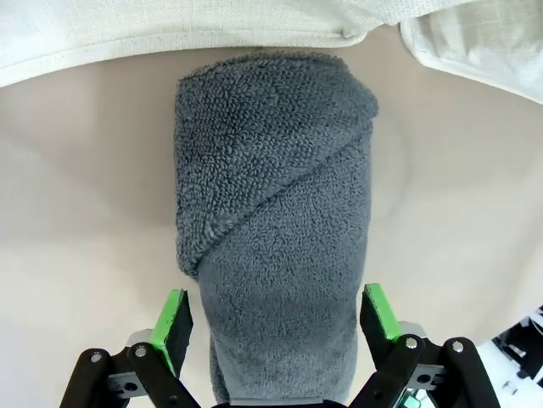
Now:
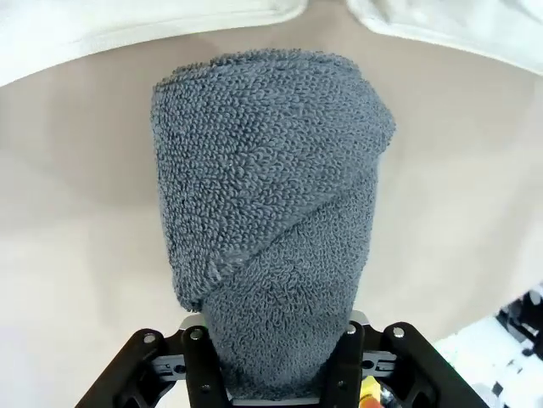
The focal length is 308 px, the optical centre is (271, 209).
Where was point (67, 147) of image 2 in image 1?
[101, 156]
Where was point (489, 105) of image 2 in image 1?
[513, 141]
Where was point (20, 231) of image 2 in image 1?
[38, 244]
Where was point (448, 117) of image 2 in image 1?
[478, 152]
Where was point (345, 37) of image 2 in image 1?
[399, 69]
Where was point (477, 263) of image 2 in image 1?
[488, 290]
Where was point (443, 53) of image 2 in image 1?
[479, 90]
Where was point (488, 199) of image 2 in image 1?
[504, 229]
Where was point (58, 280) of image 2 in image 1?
[78, 299]
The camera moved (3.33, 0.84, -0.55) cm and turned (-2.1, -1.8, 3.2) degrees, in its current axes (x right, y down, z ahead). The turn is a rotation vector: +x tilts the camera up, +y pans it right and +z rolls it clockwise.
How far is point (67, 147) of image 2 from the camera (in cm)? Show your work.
Match in image 1: (101, 156)
Lens distortion: too large to triangulate
Depth by eye ≈ 14.9 cm
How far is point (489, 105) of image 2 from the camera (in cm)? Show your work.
Match in image 1: (513, 141)
Lens distortion: too large to triangulate
Depth by eye ≈ 21.2 cm
